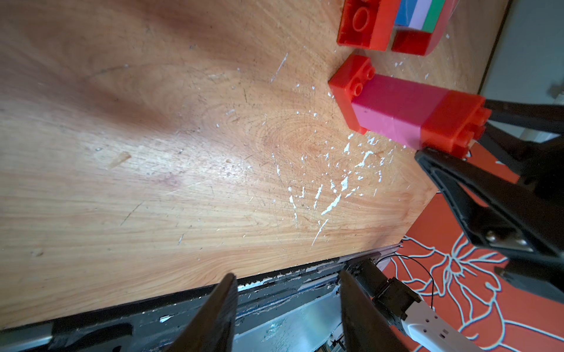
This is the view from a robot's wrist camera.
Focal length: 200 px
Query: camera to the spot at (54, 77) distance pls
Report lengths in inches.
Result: 3.3 in
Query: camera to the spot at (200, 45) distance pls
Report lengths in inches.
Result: 4.2 in
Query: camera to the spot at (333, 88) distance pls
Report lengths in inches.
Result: 6.6 in
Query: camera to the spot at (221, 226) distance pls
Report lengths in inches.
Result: 7.0 in
